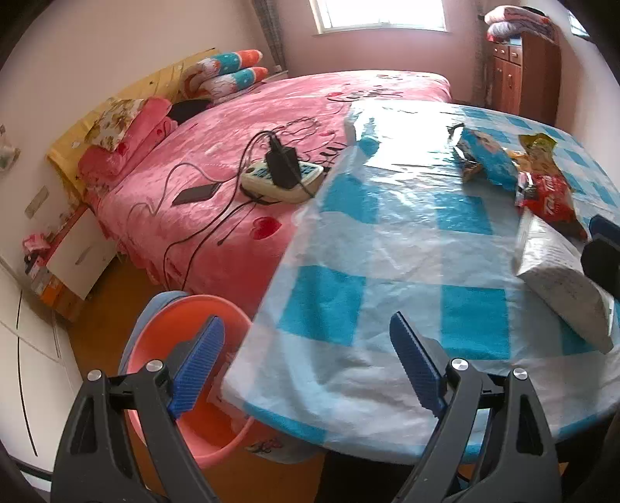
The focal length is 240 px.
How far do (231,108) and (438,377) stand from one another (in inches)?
60.90

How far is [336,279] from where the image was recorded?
0.570ft

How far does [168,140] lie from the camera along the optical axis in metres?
1.17

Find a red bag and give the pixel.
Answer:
(550, 201)

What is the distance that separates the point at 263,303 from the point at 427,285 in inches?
4.83

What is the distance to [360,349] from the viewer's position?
138mm

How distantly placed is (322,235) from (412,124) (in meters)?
0.29

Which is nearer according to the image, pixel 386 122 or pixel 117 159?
pixel 386 122

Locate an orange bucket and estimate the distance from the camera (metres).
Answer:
(155,337), 0.273 metres

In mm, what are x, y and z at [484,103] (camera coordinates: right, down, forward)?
(1781, -1500, 1514)

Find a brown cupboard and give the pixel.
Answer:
[519,74]

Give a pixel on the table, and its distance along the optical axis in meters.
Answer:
(388, 252), 0.181 meters

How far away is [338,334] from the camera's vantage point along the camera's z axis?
14.8cm

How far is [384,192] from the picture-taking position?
22.7 centimetres

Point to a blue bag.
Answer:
[486,157]

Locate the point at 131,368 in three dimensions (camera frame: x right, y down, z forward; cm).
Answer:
(-23.6, 15.6, 22.8)

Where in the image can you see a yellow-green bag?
(537, 145)

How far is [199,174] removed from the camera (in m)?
0.64

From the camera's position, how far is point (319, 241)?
19.4cm

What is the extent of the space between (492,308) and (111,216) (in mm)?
1261

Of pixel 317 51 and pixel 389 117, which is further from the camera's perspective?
pixel 317 51

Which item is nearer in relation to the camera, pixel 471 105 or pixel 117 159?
pixel 117 159

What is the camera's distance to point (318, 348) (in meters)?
0.14
